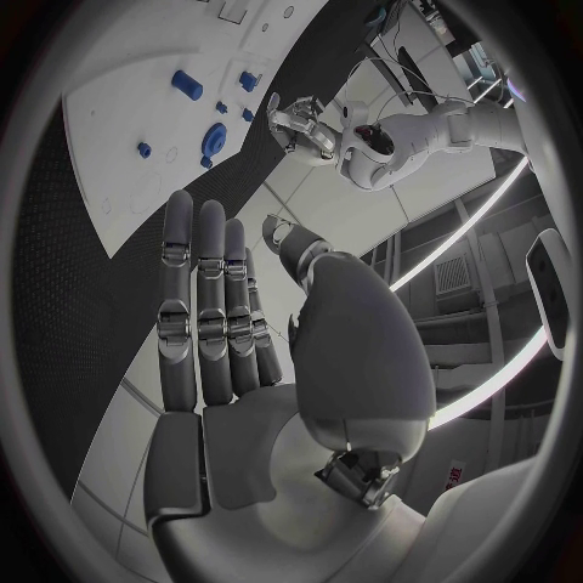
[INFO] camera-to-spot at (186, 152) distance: 0.21 m
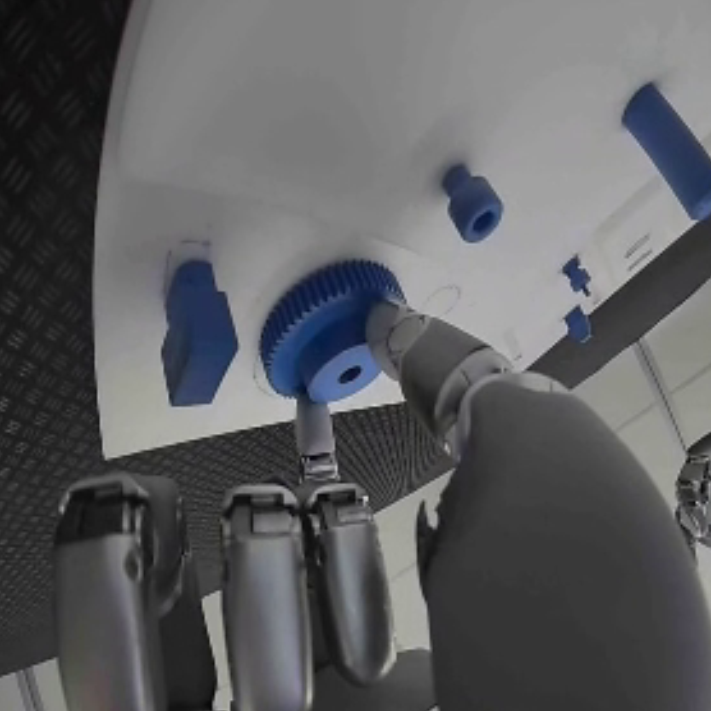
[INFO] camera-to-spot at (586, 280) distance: 0.20 m
